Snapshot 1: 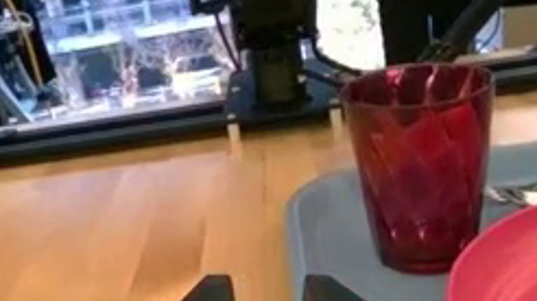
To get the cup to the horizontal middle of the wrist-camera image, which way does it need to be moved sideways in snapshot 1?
left
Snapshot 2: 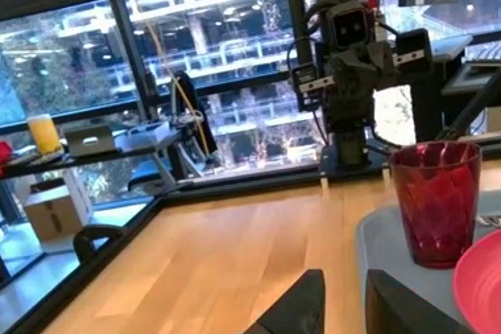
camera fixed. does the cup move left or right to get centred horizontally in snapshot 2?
left
